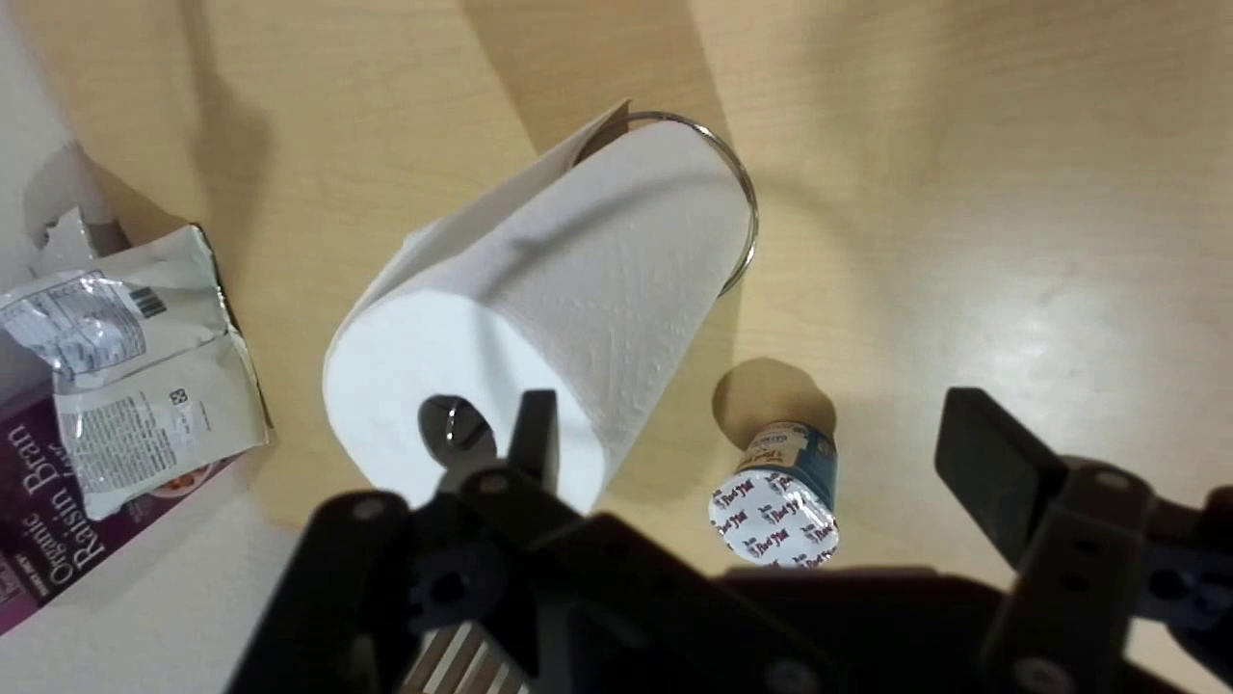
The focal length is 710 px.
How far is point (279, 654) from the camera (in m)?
0.08
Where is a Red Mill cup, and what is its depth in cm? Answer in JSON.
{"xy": [774, 515], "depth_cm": 52.5}
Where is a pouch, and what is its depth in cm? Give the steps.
Location: (158, 411)
Edge pixels: (93, 261), (190, 472)
Apparent size = √((190 − 93)² + (472 − 261)²) = 232 px
True size ≈ 25.7 cm
Distance from the camera = focal length × true size / apparent size = 710 × 25.7 / 232 = 78.7 cm
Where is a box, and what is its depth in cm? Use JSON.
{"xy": [58, 525], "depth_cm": 75.6}
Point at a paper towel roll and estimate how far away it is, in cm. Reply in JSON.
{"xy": [554, 298], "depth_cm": 29.5}
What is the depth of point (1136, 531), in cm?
10.2
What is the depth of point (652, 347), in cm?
33.2
